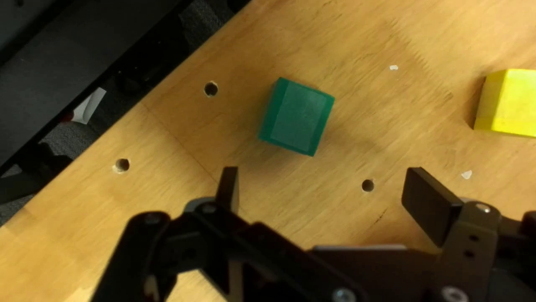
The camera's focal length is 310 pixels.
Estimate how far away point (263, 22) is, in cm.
21.0
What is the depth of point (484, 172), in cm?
23.2
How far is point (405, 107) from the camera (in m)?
0.22
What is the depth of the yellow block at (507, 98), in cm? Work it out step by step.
Actual size ≈ 4.1 cm
Opposite edges: (504, 133), (510, 69)
Size in the image = √((510 - 504)² + (133 - 69)²) = 64 px
Distance from the camera = focal length · actual size / size in the image = 310 · 4.1 / 64 = 19.9 cm
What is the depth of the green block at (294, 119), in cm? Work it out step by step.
Actual size ≈ 4.1 cm
Opposite edges: (284, 148), (306, 86)
Size in the image = √((306 - 284)² + (148 - 86)²) = 66 px
Distance from the camera = focal length · actual size / size in the image = 310 · 4.1 / 66 = 19.3 cm
